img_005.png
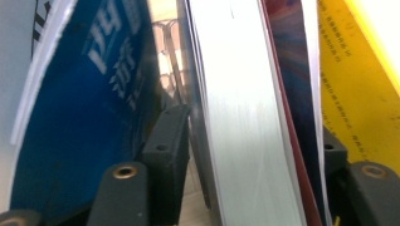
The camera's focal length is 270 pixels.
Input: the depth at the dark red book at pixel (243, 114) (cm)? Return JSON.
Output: {"estimate_cm": 7.1}
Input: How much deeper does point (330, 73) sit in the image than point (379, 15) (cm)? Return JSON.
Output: {"estimate_cm": 2.3}
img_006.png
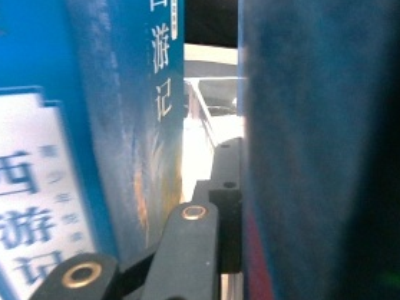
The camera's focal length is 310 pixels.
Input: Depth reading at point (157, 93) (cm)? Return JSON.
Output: {"estimate_cm": 18.5}
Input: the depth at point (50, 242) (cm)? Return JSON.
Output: {"estimate_cm": 7.4}
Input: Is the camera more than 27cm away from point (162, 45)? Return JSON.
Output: {"estimate": false}
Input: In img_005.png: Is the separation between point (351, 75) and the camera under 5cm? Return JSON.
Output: {"estimate": false}
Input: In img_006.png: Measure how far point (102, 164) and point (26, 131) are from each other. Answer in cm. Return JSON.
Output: {"estimate_cm": 1.8}
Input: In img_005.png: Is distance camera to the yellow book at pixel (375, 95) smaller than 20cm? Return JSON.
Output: {"estimate": true}
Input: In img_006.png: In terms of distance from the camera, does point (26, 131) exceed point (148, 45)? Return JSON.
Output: {"estimate": false}
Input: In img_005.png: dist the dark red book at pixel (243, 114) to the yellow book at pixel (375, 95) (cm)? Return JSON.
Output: {"estimate_cm": 6.3}
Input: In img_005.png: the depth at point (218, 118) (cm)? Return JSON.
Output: {"estimate_cm": 7.0}
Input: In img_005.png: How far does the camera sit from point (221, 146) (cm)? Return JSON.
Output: {"estimate_cm": 6.9}
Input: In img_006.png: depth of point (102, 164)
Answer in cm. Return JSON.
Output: {"estimate_cm": 7.3}
